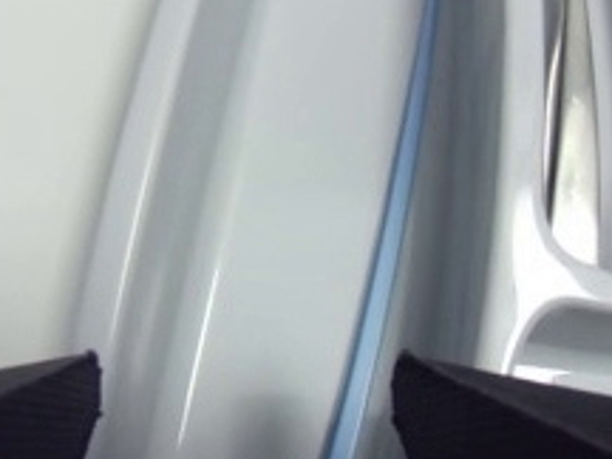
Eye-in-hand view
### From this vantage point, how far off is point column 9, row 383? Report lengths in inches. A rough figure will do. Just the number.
3

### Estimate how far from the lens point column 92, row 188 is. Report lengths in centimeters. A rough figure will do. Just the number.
18

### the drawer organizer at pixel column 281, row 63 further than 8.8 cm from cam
Yes.

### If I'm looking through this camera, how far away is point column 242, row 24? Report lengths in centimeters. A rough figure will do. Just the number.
19

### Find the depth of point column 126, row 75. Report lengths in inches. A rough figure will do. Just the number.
8

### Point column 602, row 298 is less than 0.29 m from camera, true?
Yes.

